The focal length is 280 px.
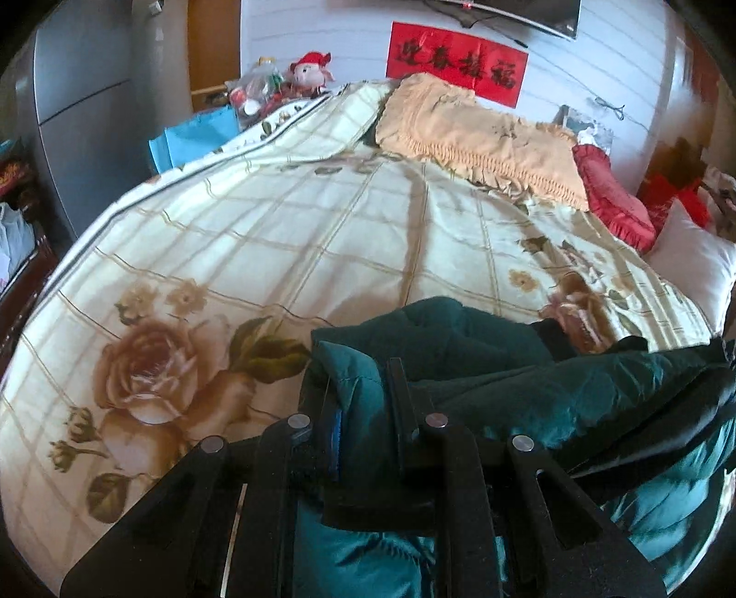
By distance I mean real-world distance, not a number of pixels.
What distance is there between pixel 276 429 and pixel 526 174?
82.8 cm

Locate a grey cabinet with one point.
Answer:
(78, 106)

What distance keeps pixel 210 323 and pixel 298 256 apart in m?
0.126

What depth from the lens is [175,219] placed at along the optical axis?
1.134 ft

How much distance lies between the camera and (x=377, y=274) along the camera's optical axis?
0.308 m

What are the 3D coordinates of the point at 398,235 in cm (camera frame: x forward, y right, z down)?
(36.0, 4.5, -8.5)

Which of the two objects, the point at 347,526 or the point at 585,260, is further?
the point at 585,260

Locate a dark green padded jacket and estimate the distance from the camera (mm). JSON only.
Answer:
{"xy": [506, 382], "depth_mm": 143}

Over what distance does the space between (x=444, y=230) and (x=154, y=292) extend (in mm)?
378

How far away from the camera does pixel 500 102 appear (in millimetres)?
760

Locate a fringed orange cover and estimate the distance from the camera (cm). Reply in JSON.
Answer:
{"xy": [479, 138], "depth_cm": 64.6}

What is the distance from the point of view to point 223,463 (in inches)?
2.39

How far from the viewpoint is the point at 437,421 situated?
0.079 m

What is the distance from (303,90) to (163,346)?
36.10 inches

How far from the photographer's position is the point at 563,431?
4.32 inches

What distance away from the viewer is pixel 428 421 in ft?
0.259

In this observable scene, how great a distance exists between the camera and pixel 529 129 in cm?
69.0

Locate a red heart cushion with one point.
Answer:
(612, 198)

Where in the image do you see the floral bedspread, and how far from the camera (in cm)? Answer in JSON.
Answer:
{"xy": [276, 239], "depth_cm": 33.9}

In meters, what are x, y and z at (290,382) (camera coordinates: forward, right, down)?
(0.217, -0.059, 0.065)

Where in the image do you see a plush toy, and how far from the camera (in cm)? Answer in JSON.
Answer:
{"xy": [313, 69], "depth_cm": 75.8}

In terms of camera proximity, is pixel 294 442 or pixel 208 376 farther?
pixel 208 376
